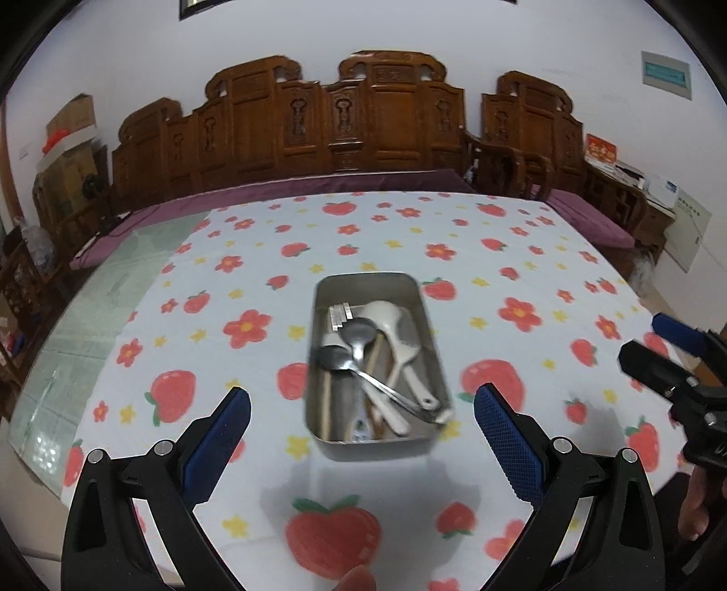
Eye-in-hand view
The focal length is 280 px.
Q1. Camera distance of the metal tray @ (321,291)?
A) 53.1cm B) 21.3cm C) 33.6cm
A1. C) 33.6cm

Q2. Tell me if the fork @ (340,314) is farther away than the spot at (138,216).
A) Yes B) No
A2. B) No

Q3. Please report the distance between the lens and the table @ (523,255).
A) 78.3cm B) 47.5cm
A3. B) 47.5cm

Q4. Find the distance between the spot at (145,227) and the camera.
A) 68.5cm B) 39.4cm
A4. A) 68.5cm

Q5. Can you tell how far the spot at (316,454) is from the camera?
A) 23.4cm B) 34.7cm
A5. A) 23.4cm

